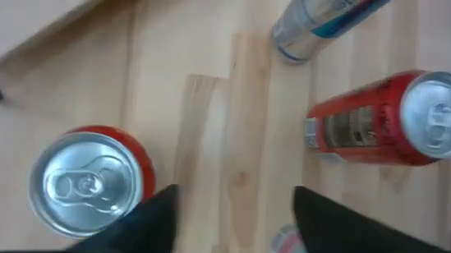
side offset from the jaws to the can lid at (437, 98) = Right 129 mm.
Fingers up or down in cam image for the can lid at (437, 98) = Up.
camera-to-can lid at (437, 98) distance = 163 mm.
